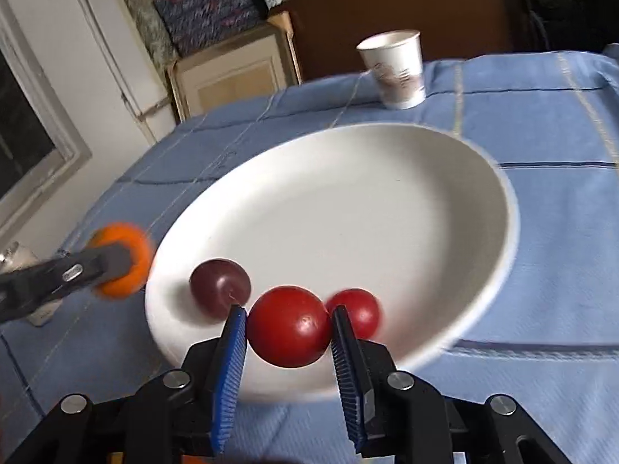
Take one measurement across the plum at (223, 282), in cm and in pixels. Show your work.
Actual size: about 3.8 cm
Edges: (196, 304), (243, 268)
Size in pixels = sqrt((243 - 196)^2 + (304 - 268)^2) = 59 px
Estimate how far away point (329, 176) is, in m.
0.31
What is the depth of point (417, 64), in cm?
35.5
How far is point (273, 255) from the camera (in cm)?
26.5
